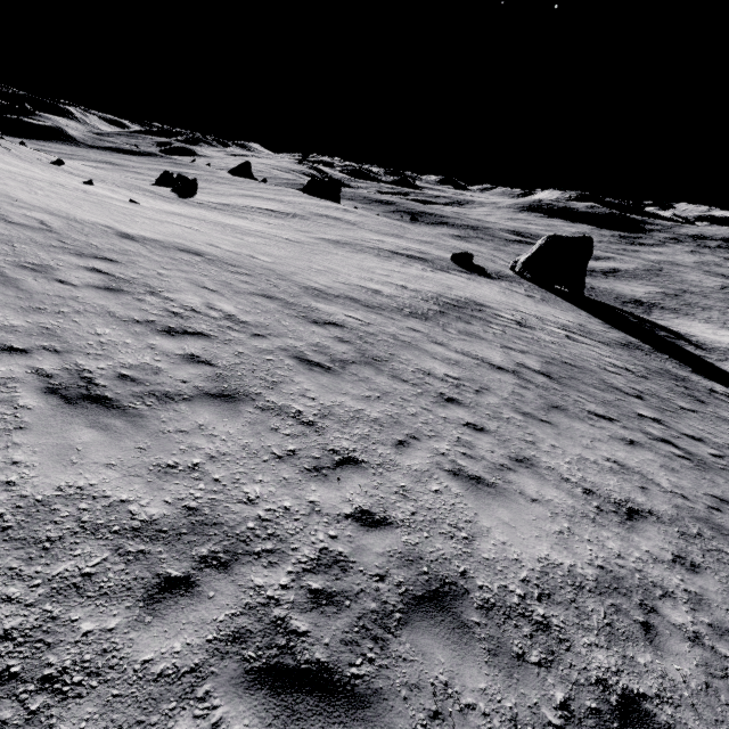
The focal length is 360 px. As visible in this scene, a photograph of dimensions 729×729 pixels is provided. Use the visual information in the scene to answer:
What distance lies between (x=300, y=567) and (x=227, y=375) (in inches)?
146

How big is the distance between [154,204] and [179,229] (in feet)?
46.7

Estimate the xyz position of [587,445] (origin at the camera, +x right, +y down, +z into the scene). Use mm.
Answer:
(5618, 2055, 9195)

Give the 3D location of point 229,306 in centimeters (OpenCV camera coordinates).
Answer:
(-343, -146, 927)

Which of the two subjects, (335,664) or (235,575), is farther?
(235,575)

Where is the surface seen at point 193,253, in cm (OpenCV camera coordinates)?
(-607, -393, 1291)

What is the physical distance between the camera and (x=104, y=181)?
32.7 meters

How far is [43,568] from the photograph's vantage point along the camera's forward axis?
302 cm

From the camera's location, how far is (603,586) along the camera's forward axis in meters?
5.25

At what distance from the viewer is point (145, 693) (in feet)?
8.66

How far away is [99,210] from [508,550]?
1810cm

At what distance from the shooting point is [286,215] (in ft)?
145

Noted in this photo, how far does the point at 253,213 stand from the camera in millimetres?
40125

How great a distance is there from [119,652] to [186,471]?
188cm

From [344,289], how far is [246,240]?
789 centimetres

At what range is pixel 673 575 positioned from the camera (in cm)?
596

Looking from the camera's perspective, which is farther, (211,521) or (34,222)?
(34,222)

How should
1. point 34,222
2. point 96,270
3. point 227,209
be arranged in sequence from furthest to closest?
point 227,209, point 34,222, point 96,270

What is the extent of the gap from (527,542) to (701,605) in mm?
2897

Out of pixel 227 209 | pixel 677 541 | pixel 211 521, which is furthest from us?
pixel 227 209

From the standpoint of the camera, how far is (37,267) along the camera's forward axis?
7.41 meters

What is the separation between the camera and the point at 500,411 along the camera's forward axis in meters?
9.29
